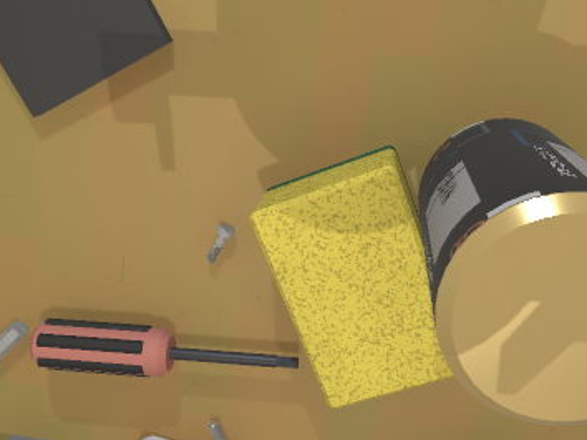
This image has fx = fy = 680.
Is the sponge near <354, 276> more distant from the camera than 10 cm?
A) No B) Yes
B
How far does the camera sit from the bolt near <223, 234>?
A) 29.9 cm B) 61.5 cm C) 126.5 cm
A
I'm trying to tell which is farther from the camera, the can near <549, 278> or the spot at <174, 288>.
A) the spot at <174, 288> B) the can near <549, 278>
A
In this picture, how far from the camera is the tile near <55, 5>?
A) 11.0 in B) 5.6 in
A
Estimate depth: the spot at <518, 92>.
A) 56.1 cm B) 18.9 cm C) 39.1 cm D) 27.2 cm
D
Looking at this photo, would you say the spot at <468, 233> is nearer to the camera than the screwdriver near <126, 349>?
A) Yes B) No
A
